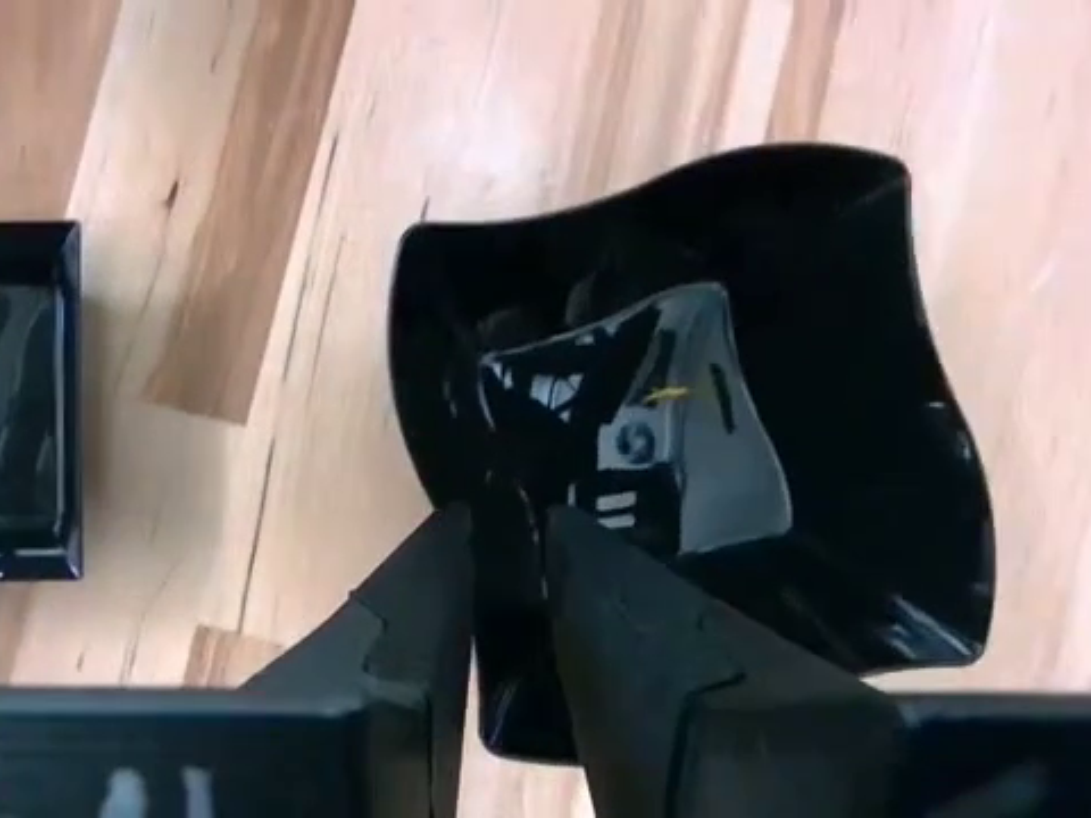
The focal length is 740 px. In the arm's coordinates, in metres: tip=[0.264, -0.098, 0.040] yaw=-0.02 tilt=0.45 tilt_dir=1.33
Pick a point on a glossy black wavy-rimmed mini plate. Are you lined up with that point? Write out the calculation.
Glossy black wavy-rimmed mini plate: at (789, 432)
Where the gripper would land: (481, 527)
Error right in the picture ~ 0.051 m
Error up in the picture ~ 0.017 m
Picture right, in the arm's axes = (cos(yaw), sin(yaw)) = (cos(-0.02), sin(-0.02)) = (1.000, -0.020)
Picture up, in the arm's axes = (-sin(yaw), cos(yaw)) = (0.020, 1.000)
Move = error right * picture right + error up * picture up = 0.051 * (1.000, -0.020) + 0.017 * (0.020, 1.000) = (0.051, 0.016) m
Goal = tip + move = (0.264, -0.098) + (0.051, 0.016) = (0.315, -0.082) m
Length of the move = sqrt(0.051**2 + 0.016**2) = 0.053 m
Lined up (within 0.02 m)? 0.053 >= 0.02, so no
